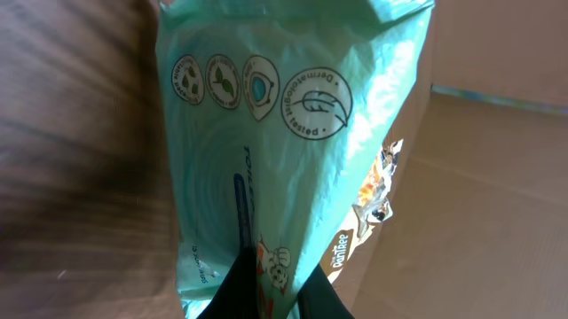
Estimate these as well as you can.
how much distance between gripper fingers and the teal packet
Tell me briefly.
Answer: Distance from the fingertips to the teal packet: 0.063 meters.
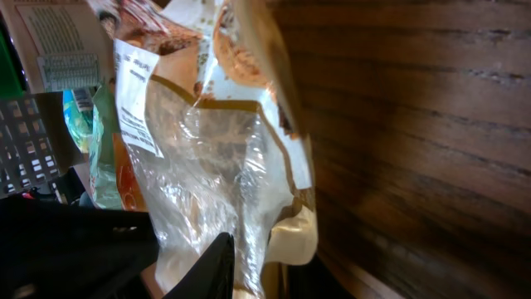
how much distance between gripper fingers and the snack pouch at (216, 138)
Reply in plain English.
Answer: Distance from the fingertips to the snack pouch at (216, 138): 0.041 meters.
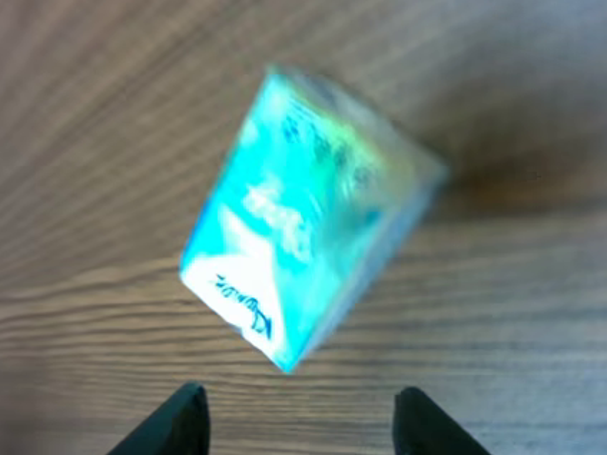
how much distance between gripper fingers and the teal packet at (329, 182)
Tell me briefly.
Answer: Distance from the fingertips to the teal packet: 0.053 meters.
